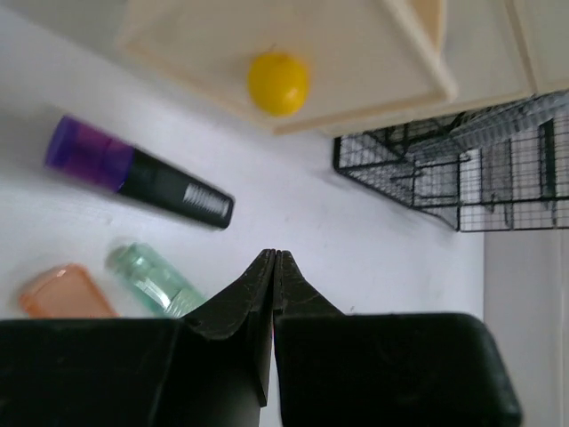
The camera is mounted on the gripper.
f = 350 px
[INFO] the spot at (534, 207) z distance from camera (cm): 74.2
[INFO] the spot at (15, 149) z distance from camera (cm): 14.9
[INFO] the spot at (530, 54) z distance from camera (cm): 19.2
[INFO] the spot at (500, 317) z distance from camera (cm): 74.1
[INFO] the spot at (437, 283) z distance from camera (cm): 54.5
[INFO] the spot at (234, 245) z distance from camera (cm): 23.9
